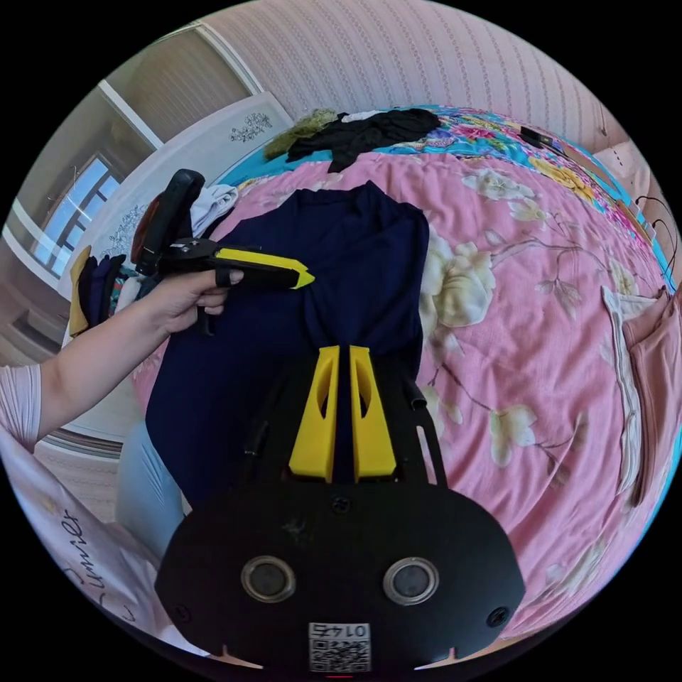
Relative to the camera, point (x=423, y=324) sits at a depth of 7 inches.
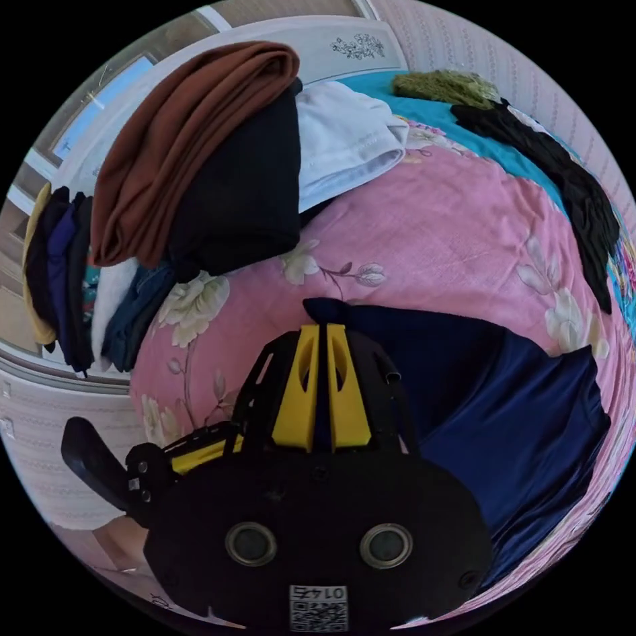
Relative to the camera, point (x=393, y=348) sits at a depth of 5 inches.
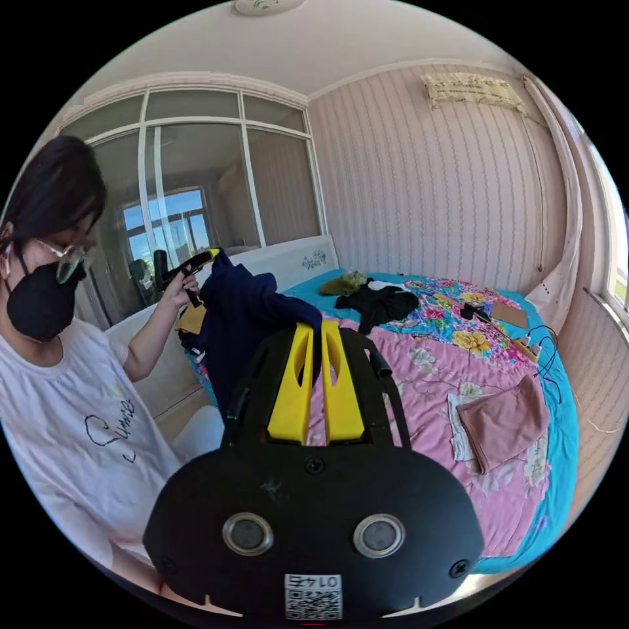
Relative to the camera, point (x=321, y=257) sits at a depth of 74 inches.
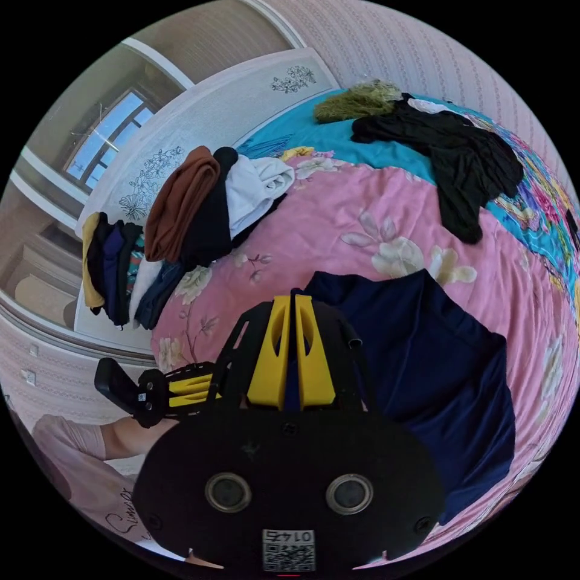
Relative to the camera, point (x=313, y=306) sits at a depth of 4 inches.
